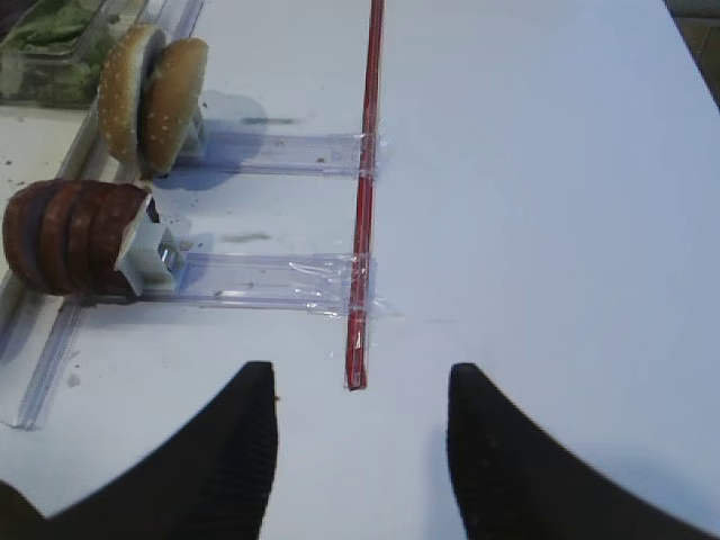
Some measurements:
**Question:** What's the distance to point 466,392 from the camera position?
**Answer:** Roughly 103 millimeters

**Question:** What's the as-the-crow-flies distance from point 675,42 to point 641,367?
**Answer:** Roughly 321 millimeters

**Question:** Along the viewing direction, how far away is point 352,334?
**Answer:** Roughly 313 millimeters

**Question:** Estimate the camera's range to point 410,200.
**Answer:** Roughly 370 millimeters

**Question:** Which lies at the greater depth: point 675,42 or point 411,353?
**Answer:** Point 675,42

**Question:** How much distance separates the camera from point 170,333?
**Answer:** Roughly 313 millimeters

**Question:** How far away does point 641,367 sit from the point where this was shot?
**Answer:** Roughly 300 millimeters

